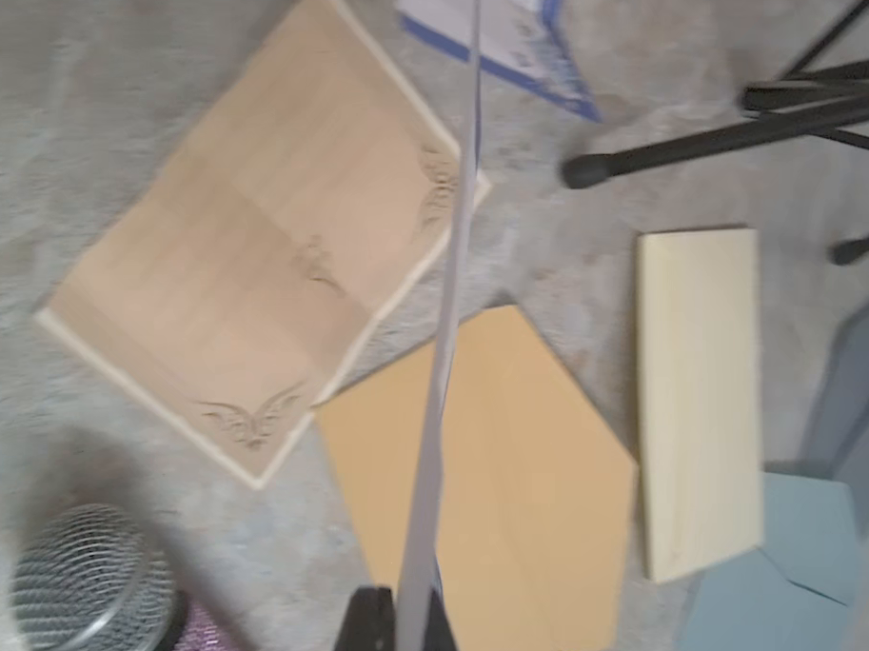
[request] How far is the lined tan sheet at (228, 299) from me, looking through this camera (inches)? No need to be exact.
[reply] about 11 in
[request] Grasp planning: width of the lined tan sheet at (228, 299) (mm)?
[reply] about 120 mm
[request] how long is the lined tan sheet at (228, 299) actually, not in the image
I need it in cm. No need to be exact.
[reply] about 18 cm
